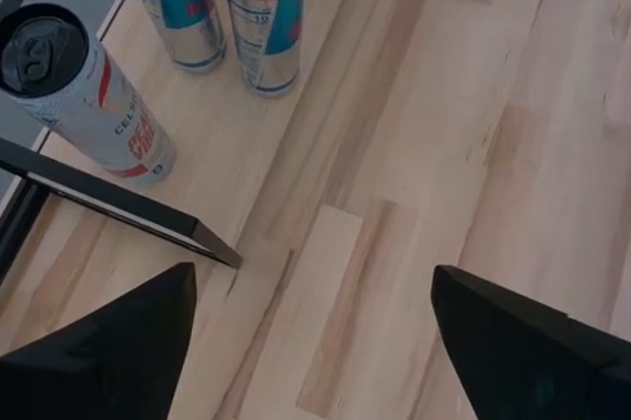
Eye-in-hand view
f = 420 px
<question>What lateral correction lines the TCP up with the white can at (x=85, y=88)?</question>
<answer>Left: 0.116 m.</answer>
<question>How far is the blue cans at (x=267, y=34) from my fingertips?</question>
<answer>0.225 m.</answer>
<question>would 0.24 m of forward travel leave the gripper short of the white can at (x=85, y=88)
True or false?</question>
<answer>False.</answer>
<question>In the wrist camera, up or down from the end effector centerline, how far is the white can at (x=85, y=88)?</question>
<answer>Up: 0.044 m.</answer>
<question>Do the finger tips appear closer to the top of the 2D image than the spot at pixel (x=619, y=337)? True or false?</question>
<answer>True.</answer>
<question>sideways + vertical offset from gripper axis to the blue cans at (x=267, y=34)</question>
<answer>Left: 0.025 m, up: 0.075 m.</answer>
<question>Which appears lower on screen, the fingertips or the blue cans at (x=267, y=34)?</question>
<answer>The fingertips.</answer>
